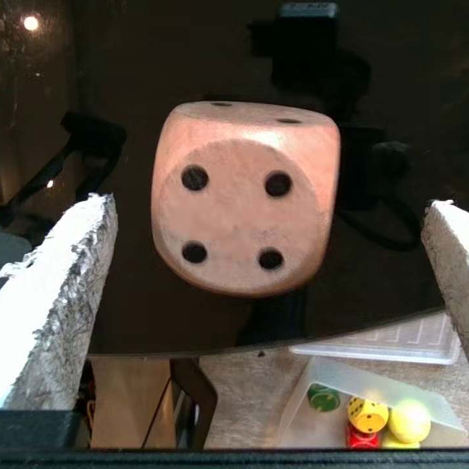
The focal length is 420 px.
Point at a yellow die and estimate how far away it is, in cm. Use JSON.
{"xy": [366, 411], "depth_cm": 70.2}
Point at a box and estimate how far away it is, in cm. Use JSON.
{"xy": [311, 428], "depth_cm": 74.8}
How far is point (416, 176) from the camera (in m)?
0.152
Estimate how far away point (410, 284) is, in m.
0.165
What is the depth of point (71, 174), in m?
0.170
